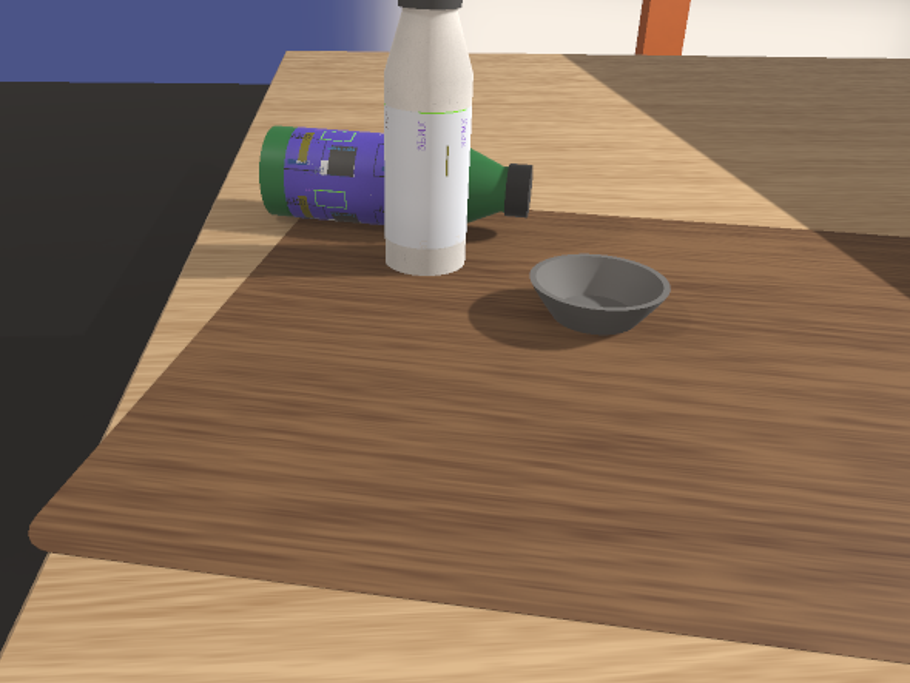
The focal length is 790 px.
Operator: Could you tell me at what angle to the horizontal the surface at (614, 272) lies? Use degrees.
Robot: approx. 57°
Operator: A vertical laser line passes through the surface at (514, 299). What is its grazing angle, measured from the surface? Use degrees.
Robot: approx. 90°
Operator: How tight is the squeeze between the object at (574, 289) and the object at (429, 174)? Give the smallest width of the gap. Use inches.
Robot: approx. 2.0 in
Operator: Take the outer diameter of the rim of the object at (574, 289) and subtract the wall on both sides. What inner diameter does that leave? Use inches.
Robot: approx. 2.3 in
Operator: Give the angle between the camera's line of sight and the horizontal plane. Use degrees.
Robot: approx. 28°
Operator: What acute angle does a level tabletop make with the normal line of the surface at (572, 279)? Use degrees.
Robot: approx. 35°
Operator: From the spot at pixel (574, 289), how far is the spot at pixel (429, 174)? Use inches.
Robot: approx. 3.6 in
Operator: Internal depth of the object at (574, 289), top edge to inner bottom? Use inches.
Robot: approx. 0.6 in
